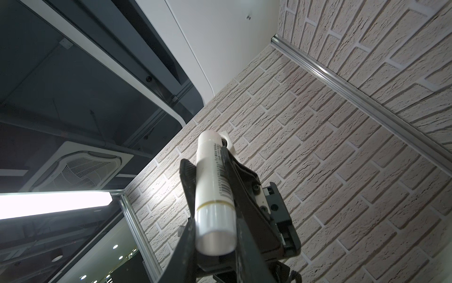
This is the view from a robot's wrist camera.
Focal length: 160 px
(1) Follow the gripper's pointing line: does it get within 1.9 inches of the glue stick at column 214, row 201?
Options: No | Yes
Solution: Yes
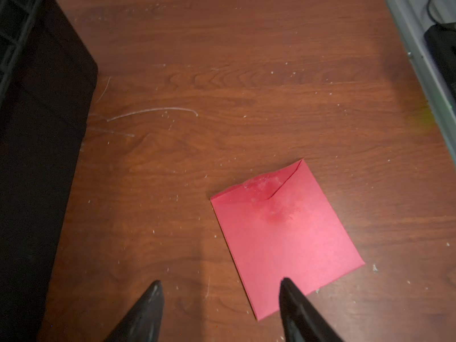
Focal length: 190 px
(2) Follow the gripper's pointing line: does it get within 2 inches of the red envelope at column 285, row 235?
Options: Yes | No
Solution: No
